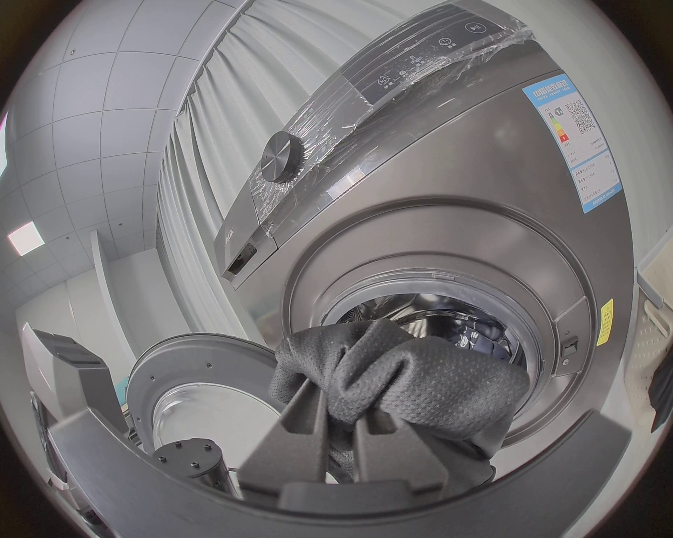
What distance is pixel column 358, row 274 from the camera at?

roughly 20.5 centimetres

How far does pixel column 243, row 213 lie from the point of view of this shot?

roughly 25.4 centimetres

In this picture, how far from the camera is pixel column 188, row 177?

roughly 110.2 centimetres

If you measured from the camera, how much farther would pixel column 250, row 381 be than pixel column 400, row 216?

roughly 10.4 centimetres

the camera and pixel column 272, row 309 less than 20 centimetres apart? Answer yes or no.

no

Pixel column 318, row 308: less than 13 centimetres from camera? Answer yes or no.

no

